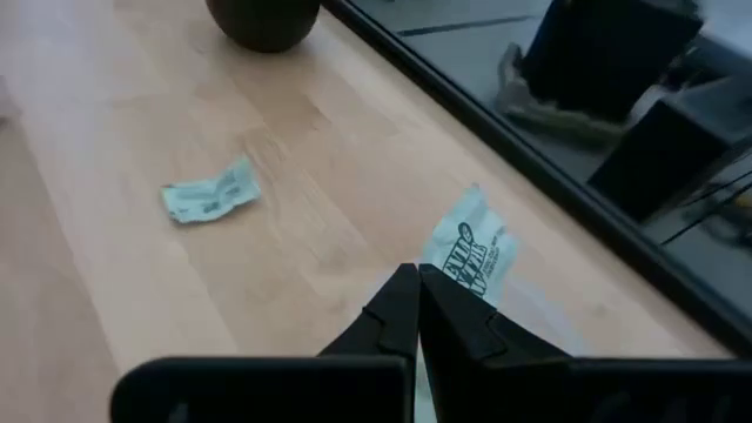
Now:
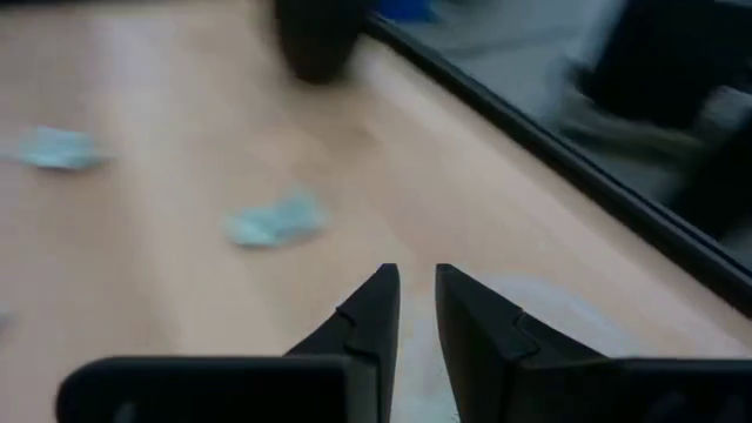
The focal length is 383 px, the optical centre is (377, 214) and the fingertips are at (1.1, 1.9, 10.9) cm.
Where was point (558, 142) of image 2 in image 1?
[503, 126]
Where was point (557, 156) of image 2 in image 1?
[502, 140]
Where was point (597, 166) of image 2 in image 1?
[538, 151]
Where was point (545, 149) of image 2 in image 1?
[490, 132]
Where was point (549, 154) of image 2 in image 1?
[494, 137]
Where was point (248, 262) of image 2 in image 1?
[180, 238]
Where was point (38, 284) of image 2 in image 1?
out of view
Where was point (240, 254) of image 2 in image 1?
[171, 229]
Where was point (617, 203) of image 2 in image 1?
[555, 188]
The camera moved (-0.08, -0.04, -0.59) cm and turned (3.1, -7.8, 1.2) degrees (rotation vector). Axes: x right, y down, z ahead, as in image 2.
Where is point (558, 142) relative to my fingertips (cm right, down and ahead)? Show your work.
Match in image 1: (503, 126)
Lens distortion: small
Without the rotation = (503, 126) rotated by (-3.1, 7.8, -1.2) degrees = (560, 140)
Parallax in x = 560 − 558 = 2 px, too small to triangulate
Estimated depth ≈ 32.2 cm
Right of the camera ≈ 15.4 cm
Down from the camera ≈ -6.1 cm
From the fingertips = (right, down, depth) − fingertips = (15.4, -6.1, 32.2) − (1.1, 1.9, 10.9) = (14.3, -8.0, 21.3) cm
Is that point where the fingertips would close? no
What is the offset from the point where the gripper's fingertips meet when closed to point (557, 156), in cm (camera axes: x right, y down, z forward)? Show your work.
Match in image 1: (502, 140)
Lens distortion: small
Without the rotation = (502, 140) rotated by (-3.1, 7.8, -1.2) degrees = (560, 155)
Parallax in x = 560 − 557 = 3 px, too small to triangulate
Estimated depth ≈ 31.5 cm
Right of the camera = (x − centre x) × depth ÷ focal length = (557 − 377) × 31.5 ÷ 383 = 14.8 cm
Down from the camera = (y − centre y) × depth ÷ focal length = (156 − 214) × 31.5 ÷ 383 = -4.8 cm
From the fingertips = (right, down, depth) − fingertips = (14.8, -4.8, 31.5) − (1.1, 1.9, 10.9) = (13.7, -6.7, 20.6) cm
Is that point where the fingertips would close? no
